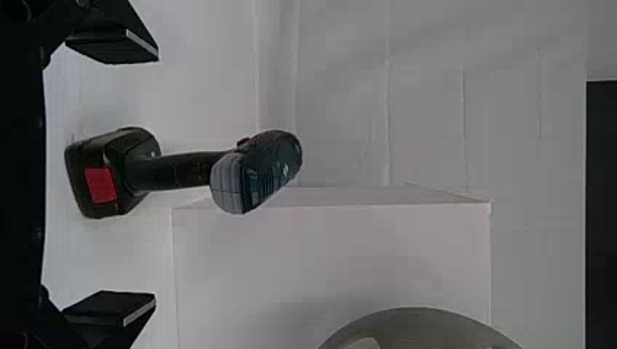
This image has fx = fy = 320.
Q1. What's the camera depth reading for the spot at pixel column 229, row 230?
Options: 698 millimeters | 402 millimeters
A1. 402 millimeters

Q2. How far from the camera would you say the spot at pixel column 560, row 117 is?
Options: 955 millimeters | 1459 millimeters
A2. 955 millimeters

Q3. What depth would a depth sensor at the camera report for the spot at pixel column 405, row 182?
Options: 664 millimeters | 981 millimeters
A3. 981 millimeters

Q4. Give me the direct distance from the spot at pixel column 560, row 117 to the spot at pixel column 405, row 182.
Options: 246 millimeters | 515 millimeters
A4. 515 millimeters

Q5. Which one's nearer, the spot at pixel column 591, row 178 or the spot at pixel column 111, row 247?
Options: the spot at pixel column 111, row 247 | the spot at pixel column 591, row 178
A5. the spot at pixel column 111, row 247

